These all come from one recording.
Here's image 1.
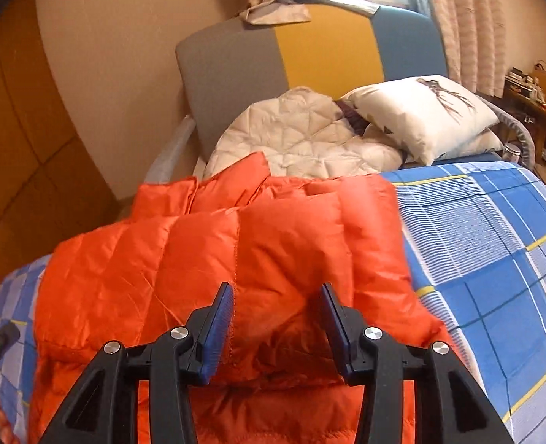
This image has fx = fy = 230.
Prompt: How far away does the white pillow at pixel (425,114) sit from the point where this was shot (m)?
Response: 0.465 m

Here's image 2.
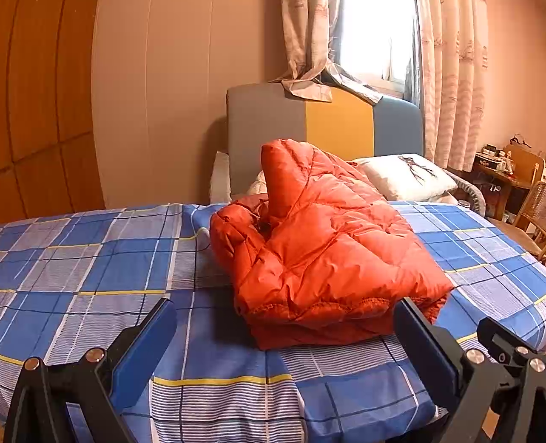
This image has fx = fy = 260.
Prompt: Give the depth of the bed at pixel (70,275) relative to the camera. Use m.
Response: 0.389 m

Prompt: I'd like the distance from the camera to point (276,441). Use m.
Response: 0.179 m

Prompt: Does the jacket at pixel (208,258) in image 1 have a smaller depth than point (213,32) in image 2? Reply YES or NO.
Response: YES

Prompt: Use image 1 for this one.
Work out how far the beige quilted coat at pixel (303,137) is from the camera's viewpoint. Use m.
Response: 0.667 m

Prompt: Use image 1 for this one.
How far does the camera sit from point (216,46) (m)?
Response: 0.665 m

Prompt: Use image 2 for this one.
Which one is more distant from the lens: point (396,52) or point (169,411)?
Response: point (396,52)

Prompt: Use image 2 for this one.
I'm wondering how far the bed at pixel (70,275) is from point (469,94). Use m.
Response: 2.158 m

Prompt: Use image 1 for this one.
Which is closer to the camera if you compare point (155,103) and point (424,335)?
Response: point (424,335)

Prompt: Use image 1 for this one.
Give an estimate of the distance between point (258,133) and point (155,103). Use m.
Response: 0.820 m

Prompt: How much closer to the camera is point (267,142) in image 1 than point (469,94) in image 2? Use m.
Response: 0.594 m

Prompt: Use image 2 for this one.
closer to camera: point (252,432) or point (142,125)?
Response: point (252,432)

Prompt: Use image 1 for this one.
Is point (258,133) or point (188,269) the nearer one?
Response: point (188,269)

